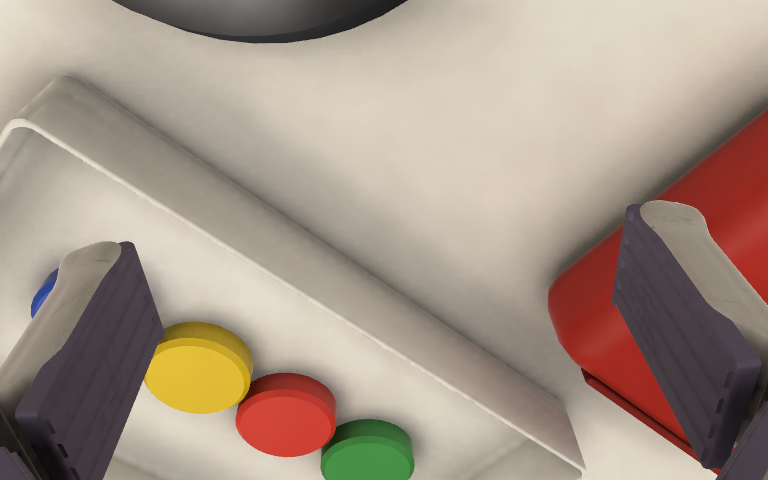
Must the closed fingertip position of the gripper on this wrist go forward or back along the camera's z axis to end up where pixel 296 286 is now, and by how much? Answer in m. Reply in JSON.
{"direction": "forward", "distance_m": 0.158}

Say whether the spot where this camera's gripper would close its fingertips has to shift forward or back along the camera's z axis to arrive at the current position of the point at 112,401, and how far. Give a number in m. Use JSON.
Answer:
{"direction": "back", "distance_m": 0.021}

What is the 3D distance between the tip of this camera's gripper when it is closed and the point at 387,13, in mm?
172

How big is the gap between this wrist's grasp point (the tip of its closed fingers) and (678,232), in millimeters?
57

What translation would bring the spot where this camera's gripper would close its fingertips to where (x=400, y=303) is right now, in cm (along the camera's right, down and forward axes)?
(0.9, 2.8, 21.4)

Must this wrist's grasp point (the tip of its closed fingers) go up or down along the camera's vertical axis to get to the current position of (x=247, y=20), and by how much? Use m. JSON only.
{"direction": "up", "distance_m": 0.077}

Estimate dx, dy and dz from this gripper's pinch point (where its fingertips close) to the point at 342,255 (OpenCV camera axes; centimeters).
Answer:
(-2.1, 0.2, 20.9)

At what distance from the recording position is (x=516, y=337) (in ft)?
1.250

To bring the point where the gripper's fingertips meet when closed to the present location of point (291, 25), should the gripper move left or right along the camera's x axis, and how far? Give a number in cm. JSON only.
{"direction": "left", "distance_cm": 3.0}

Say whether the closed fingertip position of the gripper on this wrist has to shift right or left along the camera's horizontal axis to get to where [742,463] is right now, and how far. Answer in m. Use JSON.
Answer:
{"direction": "right", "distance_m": 0.043}

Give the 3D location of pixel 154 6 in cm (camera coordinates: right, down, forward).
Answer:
(-7.4, -7.5, 21.1)

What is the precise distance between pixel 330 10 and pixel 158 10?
0.055 metres

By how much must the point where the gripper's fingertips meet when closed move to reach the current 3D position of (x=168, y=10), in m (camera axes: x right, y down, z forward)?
(-0.069, -0.080, 0.075)

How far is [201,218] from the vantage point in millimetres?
279

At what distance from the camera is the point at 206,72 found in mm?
288

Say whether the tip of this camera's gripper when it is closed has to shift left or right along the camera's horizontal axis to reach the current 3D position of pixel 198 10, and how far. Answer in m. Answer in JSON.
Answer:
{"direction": "left", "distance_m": 0.059}

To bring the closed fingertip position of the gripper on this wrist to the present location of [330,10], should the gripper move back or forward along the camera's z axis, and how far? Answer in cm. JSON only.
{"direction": "forward", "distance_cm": 7.7}

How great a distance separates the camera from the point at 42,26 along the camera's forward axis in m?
0.275
